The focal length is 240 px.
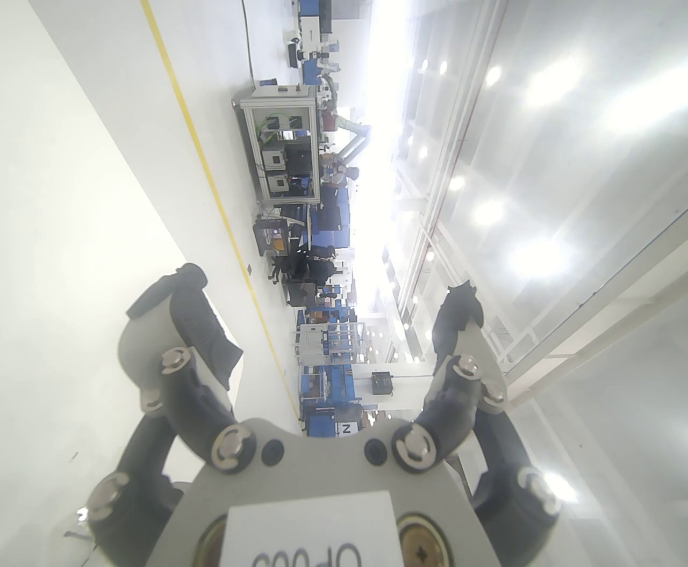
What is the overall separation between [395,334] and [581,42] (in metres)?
5.87

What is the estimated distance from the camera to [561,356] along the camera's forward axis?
3641mm

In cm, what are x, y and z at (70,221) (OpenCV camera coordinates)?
(-34.6, -8.0, 31.9)

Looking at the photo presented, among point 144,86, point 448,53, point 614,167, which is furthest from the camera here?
point 448,53

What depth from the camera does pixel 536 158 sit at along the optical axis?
10.882 ft

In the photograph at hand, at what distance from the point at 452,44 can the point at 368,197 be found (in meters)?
3.05

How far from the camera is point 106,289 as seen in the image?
36.8 cm

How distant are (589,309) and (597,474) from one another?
2386mm

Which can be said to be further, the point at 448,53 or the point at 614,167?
the point at 448,53

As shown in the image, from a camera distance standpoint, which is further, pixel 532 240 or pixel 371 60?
pixel 371 60

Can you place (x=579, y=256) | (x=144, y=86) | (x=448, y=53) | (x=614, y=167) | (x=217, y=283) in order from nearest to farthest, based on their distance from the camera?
(x=144, y=86), (x=217, y=283), (x=614, y=167), (x=579, y=256), (x=448, y=53)

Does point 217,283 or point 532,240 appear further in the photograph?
point 532,240

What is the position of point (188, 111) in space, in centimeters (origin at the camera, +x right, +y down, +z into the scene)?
(-108.7, -129.9, 182.7)

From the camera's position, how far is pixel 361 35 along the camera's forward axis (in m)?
5.02

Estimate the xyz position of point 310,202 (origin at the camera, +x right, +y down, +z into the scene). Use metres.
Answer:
(-0.285, -1.125, 3.403)

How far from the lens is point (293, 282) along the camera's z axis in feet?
14.50

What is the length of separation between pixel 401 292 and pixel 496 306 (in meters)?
2.58

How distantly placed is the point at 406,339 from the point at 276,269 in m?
4.57

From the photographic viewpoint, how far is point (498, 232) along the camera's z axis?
13.537ft

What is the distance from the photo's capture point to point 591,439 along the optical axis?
3393mm

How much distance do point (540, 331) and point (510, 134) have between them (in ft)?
10.06

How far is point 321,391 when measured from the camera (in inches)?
231.30

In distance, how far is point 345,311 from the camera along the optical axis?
6.25 meters
